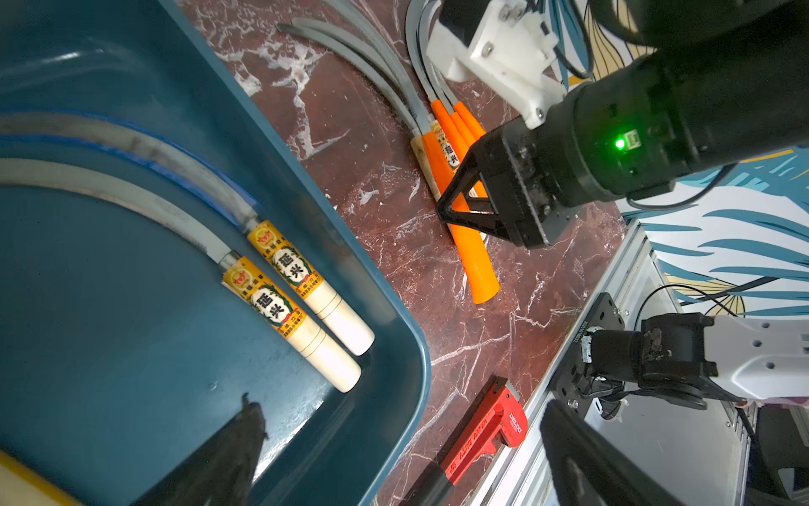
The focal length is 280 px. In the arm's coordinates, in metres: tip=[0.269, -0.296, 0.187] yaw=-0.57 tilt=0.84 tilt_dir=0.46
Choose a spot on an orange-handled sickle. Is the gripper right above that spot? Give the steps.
Orange-handled sickle: pixel (473, 246)
Going straight down, the gripper lands at: (309, 361)
Offset right in the picture ≈ 0.133 m
Offset up in the picture ≈ 0.090 m
Picture right, in the arm's axes = (cos(yaw), sin(yaw)) = (cos(-0.57), sin(-0.57)) = (0.842, -0.540)
Picture up, in the arm's axes = (-sin(yaw), cos(yaw)) = (0.540, 0.842)
Move = offset right × picture right + offset up × picture up = 0.133 × (0.842, -0.540) + 0.090 × (0.540, 0.842) = (0.161, 0.004) m
Target = tip + move = (0.269, -0.296) + (0.161, 0.004) = (0.430, -0.292) m
Length of the move = √(0.161² + 0.004²) = 0.161 m
Lined up (within 0.02 m)? 0.161 ≥ 0.02, so no
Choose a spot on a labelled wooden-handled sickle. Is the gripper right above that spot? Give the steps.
Labelled wooden-handled sickle: pixel (245, 280)
Going straight down, the gripper lands at: (309, 361)
Offset right in the picture ≈ -0.049 m
Offset up in the picture ≈ 0.056 m
Picture right, in the arm's axes = (cos(yaw), sin(yaw)) = (cos(-0.57), sin(-0.57)) = (0.842, -0.540)
Picture up, in the arm's axes = (-sin(yaw), cos(yaw)) = (0.540, 0.842)
Move = offset right × picture right + offset up × picture up = -0.049 × (0.842, -0.540) + 0.056 × (0.540, 0.842) = (-0.011, 0.074) m
Target = tip + move = (0.269, -0.296) + (-0.011, 0.074) = (0.258, -0.222) m
Length of the move = √((-0.011)² + 0.074²) = 0.075 m
Lined up (within 0.02 m)? 0.075 ≥ 0.02, so no
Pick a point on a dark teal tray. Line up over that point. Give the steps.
Dark teal tray: pixel (136, 350)
Going straight down, the gripper lands at: (309, 361)
Offset right in the picture ≈ -0.107 m
Offset up in the picture ≈ 0.011 m
Picture right, in the arm's axes = (cos(yaw), sin(yaw)) = (cos(-0.57), sin(-0.57)) = (0.842, -0.540)
Picture up, in the arm's axes = (-sin(yaw), cos(yaw)) = (0.540, 0.842)
Move = offset right × picture right + offset up × picture up = -0.107 × (0.842, -0.540) + 0.011 × (0.540, 0.842) = (-0.084, 0.067) m
Target = tip + move = (0.269, -0.296) + (-0.084, 0.067) = (0.185, -0.229) m
Length of the move = √((-0.084)² + 0.067²) = 0.107 m
Lined up before moving (within 0.02 m)? 0.107 ≥ 0.02, so no
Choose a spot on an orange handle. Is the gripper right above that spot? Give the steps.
Orange handle: pixel (473, 125)
Going straight down, the gripper lands at: (309, 361)
Offset right in the picture ≈ 0.188 m
Offset up in the picture ≈ 0.258 m
Picture right, in the arm's axes = (cos(yaw), sin(yaw)) = (cos(-0.57), sin(-0.57)) = (0.842, -0.540)
Picture up, in the arm's axes = (-sin(yaw), cos(yaw)) = (0.540, 0.842)
Move = offset right × picture right + offset up × picture up = 0.188 × (0.842, -0.540) + 0.258 × (0.540, 0.842) = (0.298, 0.116) m
Target = tip + move = (0.269, -0.296) + (0.298, 0.116) = (0.567, -0.180) m
Length of the move = √(0.298² + 0.116²) = 0.320 m
Lined up (within 0.02 m)? 0.320 ≥ 0.02, so no
